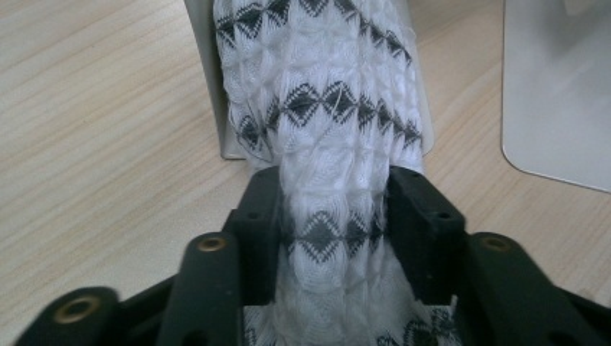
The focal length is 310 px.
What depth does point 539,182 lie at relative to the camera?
0.404 feet

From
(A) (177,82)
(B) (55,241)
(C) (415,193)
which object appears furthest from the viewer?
(A) (177,82)

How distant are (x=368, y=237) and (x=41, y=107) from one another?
0.14 metres

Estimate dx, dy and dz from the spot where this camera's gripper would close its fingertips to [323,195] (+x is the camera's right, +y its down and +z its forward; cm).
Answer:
(-0.5, -0.2, -3.3)

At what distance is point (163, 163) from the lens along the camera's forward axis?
0.12 metres

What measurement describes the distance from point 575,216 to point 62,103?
0.21m

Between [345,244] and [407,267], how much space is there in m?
0.02

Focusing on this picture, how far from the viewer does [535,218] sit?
0.385 feet

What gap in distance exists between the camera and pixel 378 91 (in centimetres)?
9.4

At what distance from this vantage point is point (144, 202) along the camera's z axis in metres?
0.12

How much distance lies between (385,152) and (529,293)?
50mm

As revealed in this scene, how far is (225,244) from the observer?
0.07m

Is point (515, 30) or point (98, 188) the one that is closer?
point (98, 188)

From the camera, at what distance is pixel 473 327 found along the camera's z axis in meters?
0.06

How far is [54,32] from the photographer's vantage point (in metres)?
0.14

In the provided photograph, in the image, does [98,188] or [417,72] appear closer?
[98,188]

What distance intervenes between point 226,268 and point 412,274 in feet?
0.15

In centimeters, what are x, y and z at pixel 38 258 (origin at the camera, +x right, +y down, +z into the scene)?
(-9.2, 2.9, 10.7)

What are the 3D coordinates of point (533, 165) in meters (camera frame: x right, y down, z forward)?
(0.092, -0.003, 0.126)

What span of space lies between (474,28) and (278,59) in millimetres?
120

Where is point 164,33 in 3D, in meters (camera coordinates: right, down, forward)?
(-0.066, -0.065, 0.146)

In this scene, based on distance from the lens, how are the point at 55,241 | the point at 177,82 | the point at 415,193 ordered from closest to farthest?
the point at 415,193 < the point at 55,241 < the point at 177,82

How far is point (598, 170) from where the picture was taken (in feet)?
0.41

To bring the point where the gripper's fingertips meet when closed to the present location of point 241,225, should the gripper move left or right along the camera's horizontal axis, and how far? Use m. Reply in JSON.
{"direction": "left", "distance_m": 0.024}

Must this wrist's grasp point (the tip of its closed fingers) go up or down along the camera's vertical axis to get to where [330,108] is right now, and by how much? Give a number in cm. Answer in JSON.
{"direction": "up", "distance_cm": 2.5}

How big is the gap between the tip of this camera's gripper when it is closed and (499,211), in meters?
0.06

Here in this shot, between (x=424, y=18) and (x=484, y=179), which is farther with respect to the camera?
(x=424, y=18)
